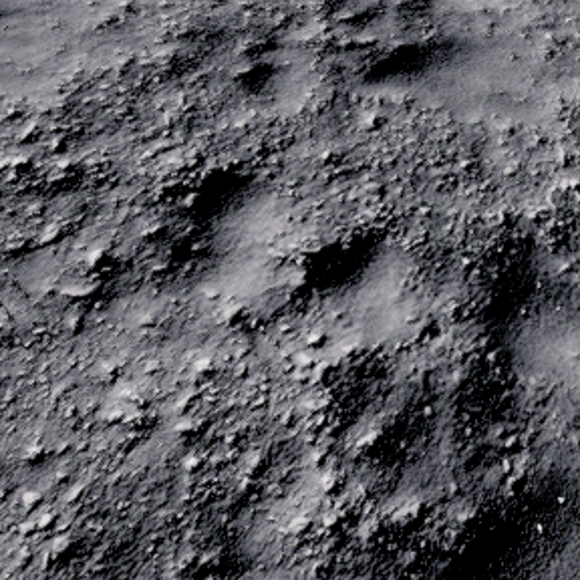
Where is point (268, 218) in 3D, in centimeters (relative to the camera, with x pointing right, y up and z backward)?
(-13, 52, -454)

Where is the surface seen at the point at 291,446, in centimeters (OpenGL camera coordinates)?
(4, -81, -369)

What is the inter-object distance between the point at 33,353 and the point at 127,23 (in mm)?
3215

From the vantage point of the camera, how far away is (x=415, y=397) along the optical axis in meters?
3.83

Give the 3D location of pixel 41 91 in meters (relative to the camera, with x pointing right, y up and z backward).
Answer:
(-1.89, 1.57, -5.19)

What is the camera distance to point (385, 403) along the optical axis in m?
3.81

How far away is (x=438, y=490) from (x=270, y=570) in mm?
919

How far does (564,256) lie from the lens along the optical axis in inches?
173

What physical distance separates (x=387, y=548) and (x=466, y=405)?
888 mm

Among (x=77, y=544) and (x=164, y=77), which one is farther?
(x=164, y=77)

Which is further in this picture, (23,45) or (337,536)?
(23,45)

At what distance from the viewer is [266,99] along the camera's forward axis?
522cm

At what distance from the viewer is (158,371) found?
12.9 feet

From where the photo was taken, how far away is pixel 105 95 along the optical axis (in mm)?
5186

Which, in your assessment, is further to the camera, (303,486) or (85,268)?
(85,268)

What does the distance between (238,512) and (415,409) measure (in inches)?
42.5

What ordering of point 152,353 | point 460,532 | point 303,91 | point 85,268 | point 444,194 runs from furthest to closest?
point 303,91 > point 444,194 > point 85,268 > point 152,353 > point 460,532

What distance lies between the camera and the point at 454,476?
359cm

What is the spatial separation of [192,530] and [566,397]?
7.21ft

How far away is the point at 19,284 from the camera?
424cm

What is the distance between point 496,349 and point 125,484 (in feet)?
7.20

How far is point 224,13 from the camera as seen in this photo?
589 cm

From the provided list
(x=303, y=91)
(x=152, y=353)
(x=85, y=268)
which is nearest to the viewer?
(x=152, y=353)
